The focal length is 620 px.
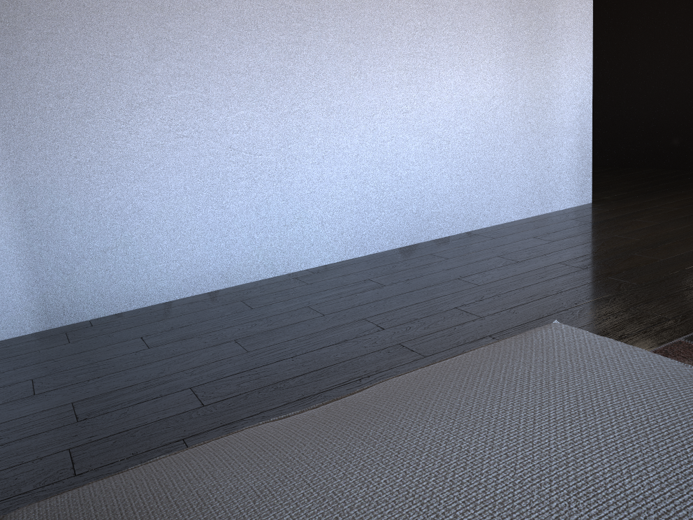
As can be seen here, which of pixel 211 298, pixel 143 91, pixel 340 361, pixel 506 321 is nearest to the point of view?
pixel 340 361

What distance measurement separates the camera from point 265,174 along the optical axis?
300cm

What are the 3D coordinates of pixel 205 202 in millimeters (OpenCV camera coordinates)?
(-652, -267, 2878)

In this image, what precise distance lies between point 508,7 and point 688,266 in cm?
181

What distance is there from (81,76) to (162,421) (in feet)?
5.09

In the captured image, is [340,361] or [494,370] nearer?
[494,370]

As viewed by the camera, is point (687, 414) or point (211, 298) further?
point (211, 298)

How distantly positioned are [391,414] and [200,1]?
2396 mm

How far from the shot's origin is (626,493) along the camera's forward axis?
0.62m

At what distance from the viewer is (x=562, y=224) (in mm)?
3635

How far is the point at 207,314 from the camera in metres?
2.63

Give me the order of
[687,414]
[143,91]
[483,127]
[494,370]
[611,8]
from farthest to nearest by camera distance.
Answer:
[611,8], [483,127], [143,91], [494,370], [687,414]

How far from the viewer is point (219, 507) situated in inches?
27.5

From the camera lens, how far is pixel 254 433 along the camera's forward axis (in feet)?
2.95

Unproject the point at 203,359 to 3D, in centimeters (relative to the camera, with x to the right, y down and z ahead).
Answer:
(-49, 34, 214)

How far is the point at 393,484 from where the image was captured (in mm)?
677

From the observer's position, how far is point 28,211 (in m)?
2.53

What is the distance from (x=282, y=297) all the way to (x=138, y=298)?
656mm

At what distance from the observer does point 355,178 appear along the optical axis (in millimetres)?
3243

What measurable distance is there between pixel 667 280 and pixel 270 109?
189 cm

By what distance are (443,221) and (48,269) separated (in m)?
2.07

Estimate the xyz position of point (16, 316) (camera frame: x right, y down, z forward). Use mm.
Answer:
(-1367, 236, 2569)

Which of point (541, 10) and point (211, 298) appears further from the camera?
point (541, 10)
